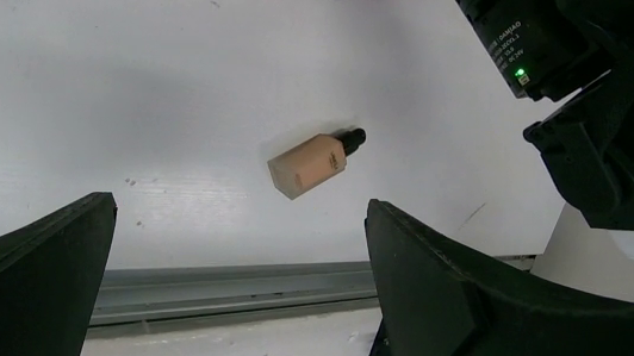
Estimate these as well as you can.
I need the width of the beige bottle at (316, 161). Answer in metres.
0.041 m.
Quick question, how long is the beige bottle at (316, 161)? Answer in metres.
0.104 m.
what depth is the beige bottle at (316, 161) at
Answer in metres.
0.437 m.
